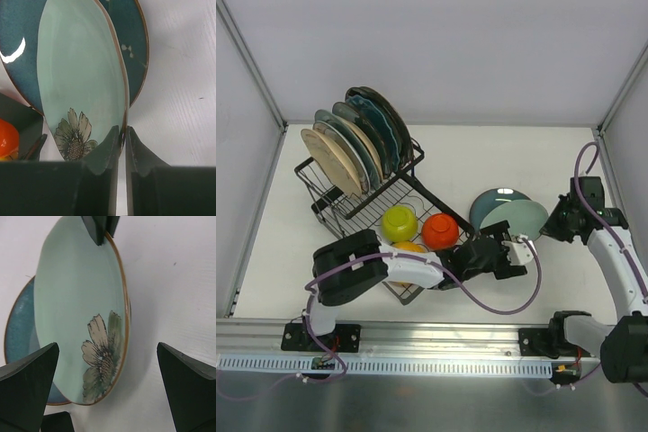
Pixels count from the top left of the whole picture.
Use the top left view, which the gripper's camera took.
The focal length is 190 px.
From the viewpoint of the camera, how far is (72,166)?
35 millimetres

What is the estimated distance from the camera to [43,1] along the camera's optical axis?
24.1cm

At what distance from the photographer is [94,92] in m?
0.199

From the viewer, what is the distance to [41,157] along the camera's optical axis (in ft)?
1.246

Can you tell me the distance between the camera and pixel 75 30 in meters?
0.187

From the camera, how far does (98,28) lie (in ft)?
0.565

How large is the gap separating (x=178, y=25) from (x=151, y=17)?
3.1 cm

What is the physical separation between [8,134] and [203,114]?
0.932 feet

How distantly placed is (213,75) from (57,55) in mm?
175

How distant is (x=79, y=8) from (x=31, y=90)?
16.1cm

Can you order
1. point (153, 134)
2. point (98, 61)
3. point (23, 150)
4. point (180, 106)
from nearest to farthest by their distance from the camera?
1. point (98, 61)
2. point (180, 106)
3. point (153, 134)
4. point (23, 150)

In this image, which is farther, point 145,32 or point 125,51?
point 125,51

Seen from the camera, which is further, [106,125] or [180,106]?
[180,106]

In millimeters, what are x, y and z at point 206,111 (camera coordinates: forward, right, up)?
(224, 120, -4)

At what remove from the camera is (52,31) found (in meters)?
0.203

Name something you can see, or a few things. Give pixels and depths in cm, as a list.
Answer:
- dark teal plate (135, 41): 20.7 cm
- mint green plate (80, 61): 19.8 cm

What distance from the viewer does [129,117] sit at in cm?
27.0

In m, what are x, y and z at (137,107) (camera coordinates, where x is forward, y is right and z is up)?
(0.259, 0.041, 0.001)
